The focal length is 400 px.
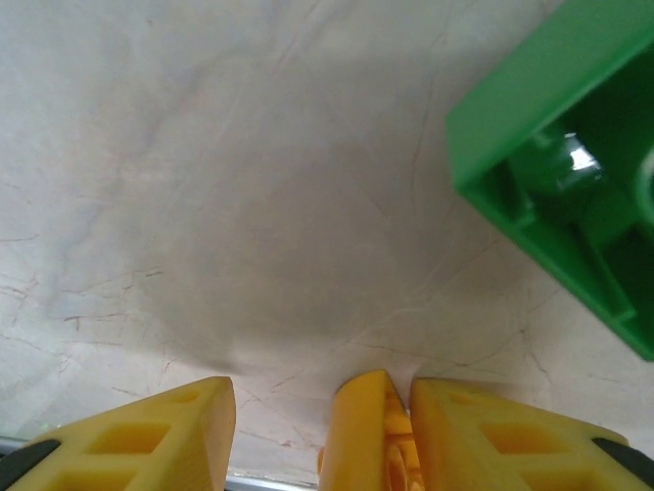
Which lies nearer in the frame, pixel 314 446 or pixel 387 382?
pixel 387 382

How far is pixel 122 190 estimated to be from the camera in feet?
0.239

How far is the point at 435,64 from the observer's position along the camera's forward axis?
51mm

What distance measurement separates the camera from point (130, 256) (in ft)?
0.270

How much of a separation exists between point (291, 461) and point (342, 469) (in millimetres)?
55

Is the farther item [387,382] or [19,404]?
[19,404]

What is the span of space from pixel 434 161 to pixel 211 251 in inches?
1.74

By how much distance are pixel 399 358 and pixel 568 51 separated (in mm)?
65

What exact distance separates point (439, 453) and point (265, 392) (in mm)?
46

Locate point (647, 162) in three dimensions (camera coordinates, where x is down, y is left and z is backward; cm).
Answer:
(-0.8, -3.0, -3.6)

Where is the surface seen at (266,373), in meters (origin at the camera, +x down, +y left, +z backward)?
(0.031, 0.013, -0.097)

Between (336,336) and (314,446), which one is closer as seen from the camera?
(336,336)

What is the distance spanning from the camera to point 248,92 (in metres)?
0.058

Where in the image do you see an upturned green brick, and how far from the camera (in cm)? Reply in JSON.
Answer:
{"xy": [562, 175], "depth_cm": 5.3}

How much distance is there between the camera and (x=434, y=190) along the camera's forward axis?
6.1 cm

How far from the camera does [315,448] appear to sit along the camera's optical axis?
114 millimetres

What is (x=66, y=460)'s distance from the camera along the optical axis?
2.27 inches

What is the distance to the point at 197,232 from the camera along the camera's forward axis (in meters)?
0.075
